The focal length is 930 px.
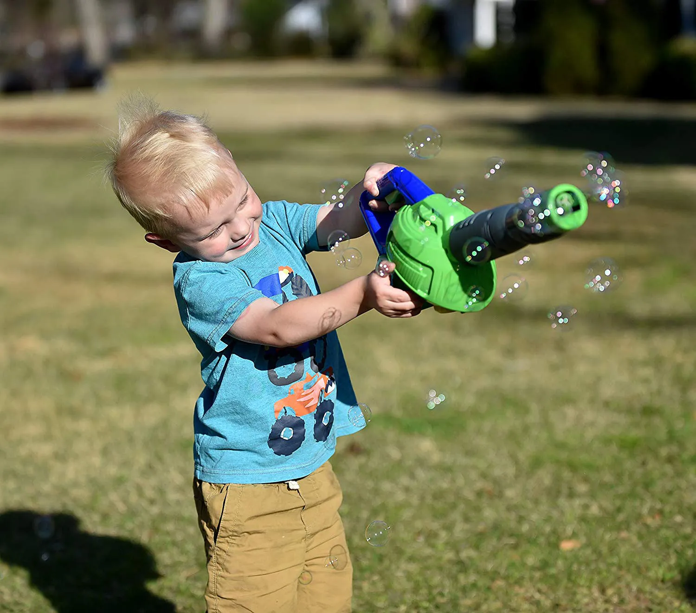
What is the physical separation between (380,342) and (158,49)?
52643 mm

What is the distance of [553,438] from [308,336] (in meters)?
2.57

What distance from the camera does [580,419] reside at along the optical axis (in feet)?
15.3

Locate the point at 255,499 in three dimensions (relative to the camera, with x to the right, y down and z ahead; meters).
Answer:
(-0.24, 0.50, 2.42)

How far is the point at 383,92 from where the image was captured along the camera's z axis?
28.1 m

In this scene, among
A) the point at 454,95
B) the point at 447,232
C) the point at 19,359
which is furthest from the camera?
the point at 454,95

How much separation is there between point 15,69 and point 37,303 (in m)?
30.6

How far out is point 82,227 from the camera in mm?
10367

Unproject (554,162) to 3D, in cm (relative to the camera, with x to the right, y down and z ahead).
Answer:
(295, -206, 1327)

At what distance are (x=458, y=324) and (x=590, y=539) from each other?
9.64 feet

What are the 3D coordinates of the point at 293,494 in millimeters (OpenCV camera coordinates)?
(-147, 502, 2473)

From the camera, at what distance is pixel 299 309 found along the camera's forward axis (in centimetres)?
220

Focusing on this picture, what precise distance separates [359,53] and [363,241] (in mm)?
42672

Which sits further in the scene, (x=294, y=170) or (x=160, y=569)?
(x=294, y=170)

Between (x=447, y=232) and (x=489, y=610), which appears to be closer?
(x=447, y=232)

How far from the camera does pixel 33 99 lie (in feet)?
99.0

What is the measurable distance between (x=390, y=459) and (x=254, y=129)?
16.1 meters

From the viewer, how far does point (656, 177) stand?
11898 millimetres

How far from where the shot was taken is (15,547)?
3.69 meters

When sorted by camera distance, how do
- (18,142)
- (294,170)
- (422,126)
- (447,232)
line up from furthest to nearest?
(18,142) > (294,170) > (422,126) > (447,232)

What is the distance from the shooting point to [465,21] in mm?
35031

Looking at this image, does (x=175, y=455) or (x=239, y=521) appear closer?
(x=239, y=521)

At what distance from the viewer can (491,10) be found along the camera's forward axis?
33.5 meters
